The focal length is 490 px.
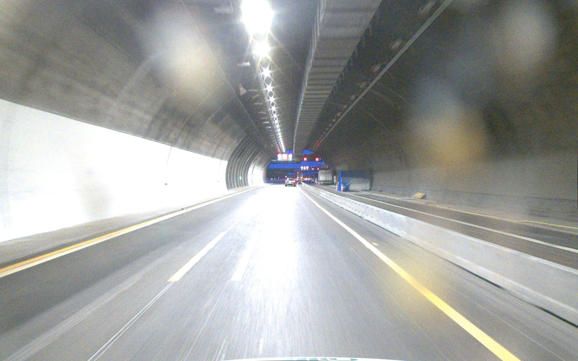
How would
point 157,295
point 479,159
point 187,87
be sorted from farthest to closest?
point 479,159 > point 187,87 > point 157,295

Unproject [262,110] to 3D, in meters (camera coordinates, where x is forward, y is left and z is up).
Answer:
(42.28, 2.73, 5.59)

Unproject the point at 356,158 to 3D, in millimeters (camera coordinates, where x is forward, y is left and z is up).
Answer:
(68629, -8851, 2554)

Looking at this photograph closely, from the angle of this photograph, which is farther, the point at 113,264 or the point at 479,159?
the point at 479,159

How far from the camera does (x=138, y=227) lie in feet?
47.7

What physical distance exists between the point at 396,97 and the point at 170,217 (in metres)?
18.9

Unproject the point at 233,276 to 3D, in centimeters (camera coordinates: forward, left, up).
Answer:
(756, 94, -147)

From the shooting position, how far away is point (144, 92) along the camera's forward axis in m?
18.2

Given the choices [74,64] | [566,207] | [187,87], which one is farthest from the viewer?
[187,87]

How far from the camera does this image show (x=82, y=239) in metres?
11.3

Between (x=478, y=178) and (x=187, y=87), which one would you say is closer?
(x=187, y=87)

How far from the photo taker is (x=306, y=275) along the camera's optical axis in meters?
7.72

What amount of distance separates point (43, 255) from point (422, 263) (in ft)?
23.5

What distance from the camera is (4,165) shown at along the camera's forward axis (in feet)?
36.1

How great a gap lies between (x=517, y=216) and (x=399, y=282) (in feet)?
45.8

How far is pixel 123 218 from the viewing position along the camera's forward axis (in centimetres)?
1672

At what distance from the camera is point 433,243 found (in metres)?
10.1

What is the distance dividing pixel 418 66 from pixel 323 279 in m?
19.4

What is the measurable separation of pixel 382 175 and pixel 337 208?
95.9 ft

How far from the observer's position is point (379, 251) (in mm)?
10219

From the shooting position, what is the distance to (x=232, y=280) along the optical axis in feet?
23.9

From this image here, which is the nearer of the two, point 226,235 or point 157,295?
point 157,295

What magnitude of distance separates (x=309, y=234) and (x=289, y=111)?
37143 mm
